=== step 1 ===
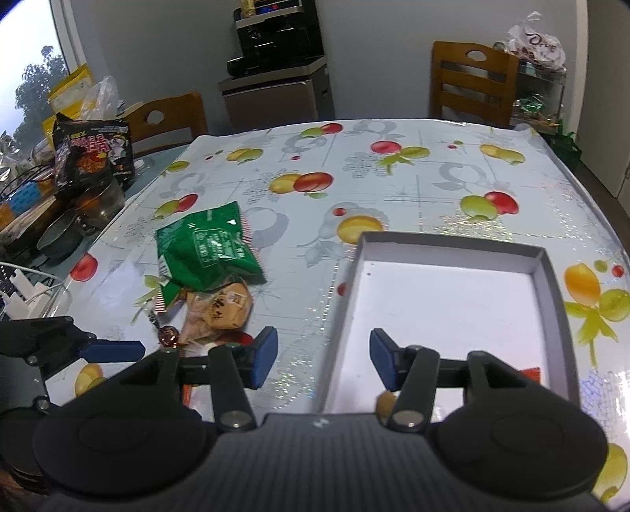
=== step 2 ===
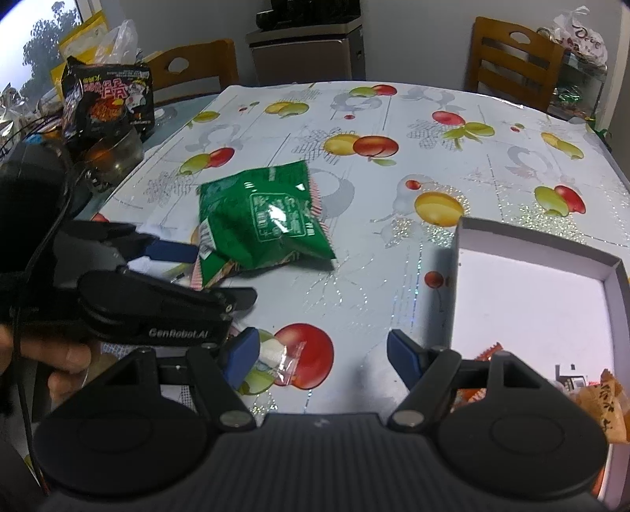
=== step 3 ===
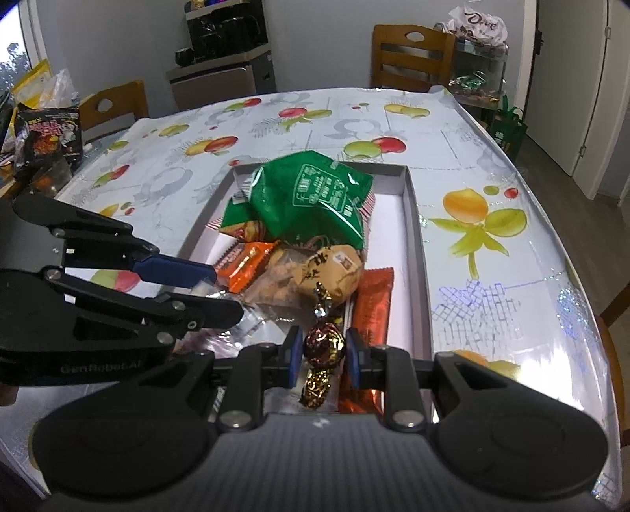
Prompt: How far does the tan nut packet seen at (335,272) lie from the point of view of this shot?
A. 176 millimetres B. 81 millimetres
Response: A.

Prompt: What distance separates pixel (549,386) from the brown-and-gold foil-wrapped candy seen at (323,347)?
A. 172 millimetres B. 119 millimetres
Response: A.

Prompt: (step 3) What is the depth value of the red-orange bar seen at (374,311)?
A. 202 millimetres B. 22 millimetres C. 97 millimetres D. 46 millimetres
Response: A.

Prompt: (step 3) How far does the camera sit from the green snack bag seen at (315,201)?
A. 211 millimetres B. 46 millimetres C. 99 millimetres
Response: A.

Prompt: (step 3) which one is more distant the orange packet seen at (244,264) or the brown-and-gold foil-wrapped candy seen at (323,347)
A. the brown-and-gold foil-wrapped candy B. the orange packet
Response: B.

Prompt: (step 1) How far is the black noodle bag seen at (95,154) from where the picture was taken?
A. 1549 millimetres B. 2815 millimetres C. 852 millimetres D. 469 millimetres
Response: D.

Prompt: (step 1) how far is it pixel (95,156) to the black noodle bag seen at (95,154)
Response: 6 millimetres

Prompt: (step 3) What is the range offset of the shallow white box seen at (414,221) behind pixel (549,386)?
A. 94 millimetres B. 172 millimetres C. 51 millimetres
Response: A.

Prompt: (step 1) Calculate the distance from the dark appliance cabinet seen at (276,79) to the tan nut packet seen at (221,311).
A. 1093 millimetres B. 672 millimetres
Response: A.

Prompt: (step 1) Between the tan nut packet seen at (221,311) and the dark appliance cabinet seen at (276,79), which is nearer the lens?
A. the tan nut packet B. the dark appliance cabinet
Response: A.

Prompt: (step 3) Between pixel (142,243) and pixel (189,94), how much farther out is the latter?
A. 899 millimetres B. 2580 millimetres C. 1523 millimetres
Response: A.

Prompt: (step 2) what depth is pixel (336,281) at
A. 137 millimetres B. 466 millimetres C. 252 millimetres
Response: C.

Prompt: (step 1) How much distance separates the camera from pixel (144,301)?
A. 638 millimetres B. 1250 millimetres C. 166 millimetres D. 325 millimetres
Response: D.

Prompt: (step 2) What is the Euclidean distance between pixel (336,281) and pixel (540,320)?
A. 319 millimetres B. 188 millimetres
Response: B.

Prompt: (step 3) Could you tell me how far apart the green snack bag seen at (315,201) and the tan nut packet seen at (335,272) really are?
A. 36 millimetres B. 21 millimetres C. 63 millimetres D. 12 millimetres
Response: C.

